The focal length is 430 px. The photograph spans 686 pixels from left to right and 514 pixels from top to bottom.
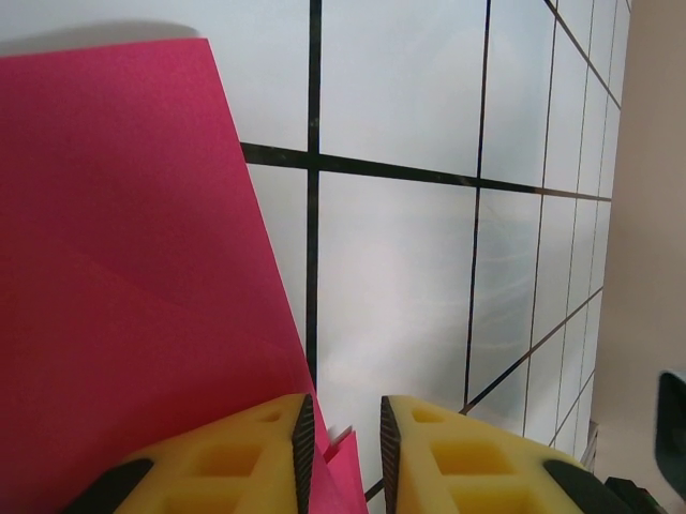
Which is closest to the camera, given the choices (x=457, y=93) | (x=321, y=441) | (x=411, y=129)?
(x=321, y=441)

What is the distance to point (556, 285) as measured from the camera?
30.4 centimetres

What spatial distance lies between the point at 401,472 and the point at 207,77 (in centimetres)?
7.5

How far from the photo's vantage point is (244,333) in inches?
3.27

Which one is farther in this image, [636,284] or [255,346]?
[636,284]

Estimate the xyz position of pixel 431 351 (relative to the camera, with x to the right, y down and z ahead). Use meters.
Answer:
(0.033, 0.034, 0.157)

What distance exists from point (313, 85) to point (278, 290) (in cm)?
4.8

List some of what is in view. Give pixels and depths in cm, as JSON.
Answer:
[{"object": "paper", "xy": [129, 268], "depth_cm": 6.5}]

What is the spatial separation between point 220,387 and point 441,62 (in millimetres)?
123

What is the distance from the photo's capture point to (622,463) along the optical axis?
56.7cm

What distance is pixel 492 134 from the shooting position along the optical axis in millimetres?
183

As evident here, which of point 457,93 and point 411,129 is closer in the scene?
point 411,129

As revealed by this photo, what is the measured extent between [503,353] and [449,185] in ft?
0.37

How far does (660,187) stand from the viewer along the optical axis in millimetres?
501

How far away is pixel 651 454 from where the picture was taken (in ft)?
1.79

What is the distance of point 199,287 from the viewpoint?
0.07m

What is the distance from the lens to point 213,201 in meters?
0.08

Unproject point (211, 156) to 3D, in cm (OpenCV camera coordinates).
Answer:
(-2.3, -1.8, 7.4)
